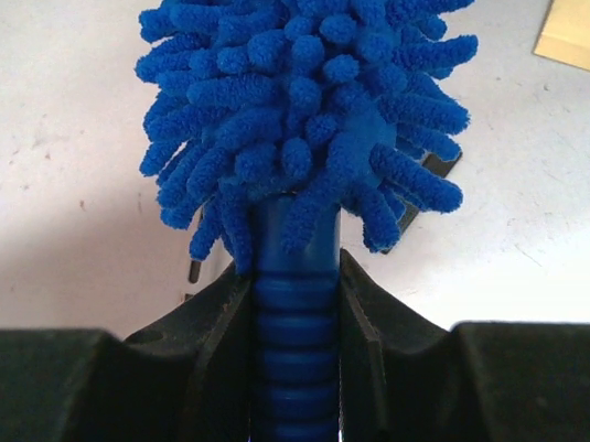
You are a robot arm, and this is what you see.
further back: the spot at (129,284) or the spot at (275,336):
spot at (129,284)
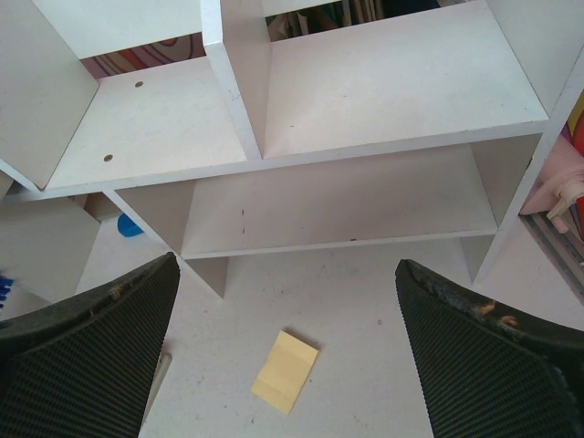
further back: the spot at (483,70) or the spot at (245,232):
spot at (245,232)
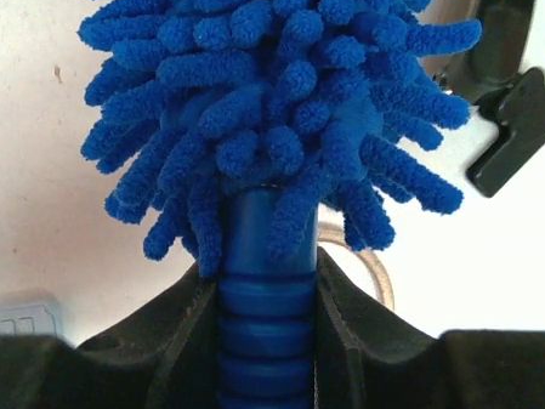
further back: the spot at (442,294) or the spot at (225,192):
spot at (442,294)
